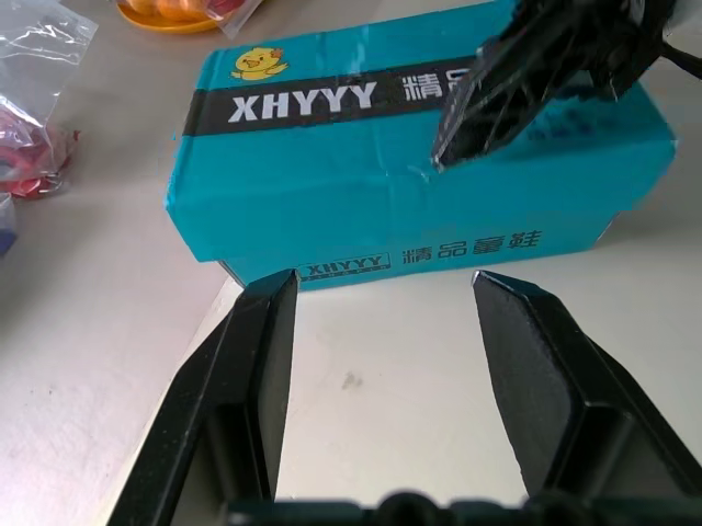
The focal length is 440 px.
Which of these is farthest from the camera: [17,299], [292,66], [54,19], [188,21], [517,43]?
[188,21]

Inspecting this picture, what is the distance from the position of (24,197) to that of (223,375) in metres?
0.398

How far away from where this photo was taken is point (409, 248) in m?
0.230

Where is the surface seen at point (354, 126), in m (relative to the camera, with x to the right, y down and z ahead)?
(0.003, -0.064, 0.199)

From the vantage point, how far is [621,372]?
6.5 centimetres

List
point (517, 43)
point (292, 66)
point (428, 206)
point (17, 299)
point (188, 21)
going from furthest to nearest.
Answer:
point (188, 21), point (17, 299), point (292, 66), point (428, 206), point (517, 43)

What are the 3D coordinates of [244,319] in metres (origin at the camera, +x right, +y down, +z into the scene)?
(-0.018, 0.009, 0.074)

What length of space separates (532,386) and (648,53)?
13.6 cm

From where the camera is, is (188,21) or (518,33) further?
(188,21)

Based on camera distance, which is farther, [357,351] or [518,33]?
[357,351]

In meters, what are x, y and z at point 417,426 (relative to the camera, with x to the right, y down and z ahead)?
(0.035, 0.085, 0.223)

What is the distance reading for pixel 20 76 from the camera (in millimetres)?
281

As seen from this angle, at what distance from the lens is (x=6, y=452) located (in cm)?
26.4

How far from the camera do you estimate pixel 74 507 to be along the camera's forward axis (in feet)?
0.791

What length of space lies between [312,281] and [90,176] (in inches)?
9.50

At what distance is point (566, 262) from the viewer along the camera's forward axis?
24.8 centimetres

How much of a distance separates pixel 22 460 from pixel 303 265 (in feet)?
0.699

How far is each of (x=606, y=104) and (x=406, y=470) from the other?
19.5cm

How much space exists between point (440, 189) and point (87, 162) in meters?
0.331

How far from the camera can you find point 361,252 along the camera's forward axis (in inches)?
9.04

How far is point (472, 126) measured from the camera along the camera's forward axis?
5.80 inches

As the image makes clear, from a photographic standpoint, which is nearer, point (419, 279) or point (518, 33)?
point (518, 33)

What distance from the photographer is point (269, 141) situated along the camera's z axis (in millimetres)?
203
